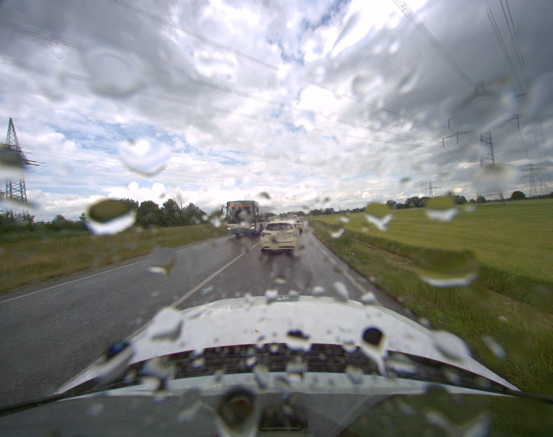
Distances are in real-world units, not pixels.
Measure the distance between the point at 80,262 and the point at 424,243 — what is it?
1695 cm

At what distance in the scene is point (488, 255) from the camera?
824cm

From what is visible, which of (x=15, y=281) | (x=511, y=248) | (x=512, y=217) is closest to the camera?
(x=15, y=281)

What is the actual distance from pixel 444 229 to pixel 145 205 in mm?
89375

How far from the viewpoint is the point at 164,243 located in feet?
45.4

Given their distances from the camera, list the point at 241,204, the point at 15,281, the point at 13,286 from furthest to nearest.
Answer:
1. the point at 241,204
2. the point at 15,281
3. the point at 13,286

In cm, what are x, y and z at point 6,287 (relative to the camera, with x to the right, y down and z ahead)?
(-661, 166, 498)

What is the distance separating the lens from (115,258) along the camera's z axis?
8612 mm

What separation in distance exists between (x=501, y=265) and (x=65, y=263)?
52.0ft

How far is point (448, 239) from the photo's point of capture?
13518 mm

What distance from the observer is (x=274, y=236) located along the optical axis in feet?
27.5

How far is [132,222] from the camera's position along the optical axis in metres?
71.4

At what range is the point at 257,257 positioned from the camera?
8427mm

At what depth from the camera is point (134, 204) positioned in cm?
7567

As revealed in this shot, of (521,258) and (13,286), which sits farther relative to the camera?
(521,258)

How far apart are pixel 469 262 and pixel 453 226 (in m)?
18.9

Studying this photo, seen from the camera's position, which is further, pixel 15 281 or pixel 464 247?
pixel 464 247

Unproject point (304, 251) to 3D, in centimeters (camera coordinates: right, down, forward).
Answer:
(112, 155, 949)

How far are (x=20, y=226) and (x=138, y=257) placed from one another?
50.2 metres

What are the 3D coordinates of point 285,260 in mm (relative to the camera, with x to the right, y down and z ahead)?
(195, 1609, 7916)

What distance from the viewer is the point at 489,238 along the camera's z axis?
12978 millimetres

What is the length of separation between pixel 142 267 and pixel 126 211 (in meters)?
81.9

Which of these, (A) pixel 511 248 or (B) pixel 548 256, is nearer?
(B) pixel 548 256
